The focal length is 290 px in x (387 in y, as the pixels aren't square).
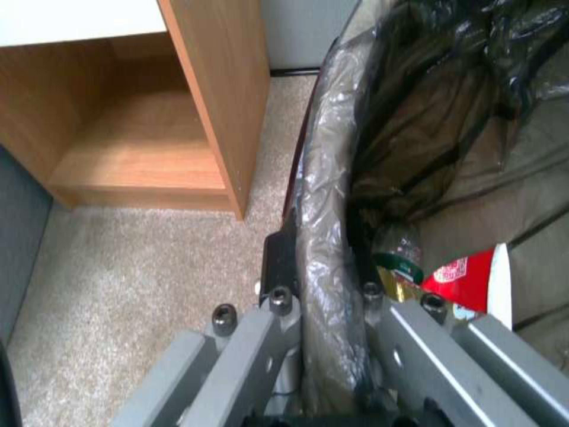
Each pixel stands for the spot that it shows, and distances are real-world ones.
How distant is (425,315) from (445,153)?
0.503ft

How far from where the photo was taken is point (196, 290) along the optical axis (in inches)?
19.99

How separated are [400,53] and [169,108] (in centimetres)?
55.9

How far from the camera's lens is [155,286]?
52.2cm

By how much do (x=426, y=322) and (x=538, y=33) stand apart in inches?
6.78

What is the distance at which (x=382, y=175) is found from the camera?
205mm

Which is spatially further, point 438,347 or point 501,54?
point 501,54

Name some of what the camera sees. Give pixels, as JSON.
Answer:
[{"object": "red-and-white paper cup", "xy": [468, 281]}, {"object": "clear bottle", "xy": [399, 245]}]

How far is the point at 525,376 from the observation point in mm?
71

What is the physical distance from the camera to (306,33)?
0.614m

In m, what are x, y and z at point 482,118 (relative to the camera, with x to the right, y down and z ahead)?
(0.141, -0.052, 0.202)

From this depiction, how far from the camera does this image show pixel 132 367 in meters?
0.465

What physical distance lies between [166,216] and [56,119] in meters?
0.267

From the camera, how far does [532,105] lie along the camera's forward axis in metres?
0.189

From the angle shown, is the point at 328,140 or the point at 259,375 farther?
the point at 328,140

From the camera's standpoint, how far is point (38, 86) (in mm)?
542

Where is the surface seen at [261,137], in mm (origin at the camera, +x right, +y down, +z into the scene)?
(-46, -129, 627)

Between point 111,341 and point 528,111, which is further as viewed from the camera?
point 111,341
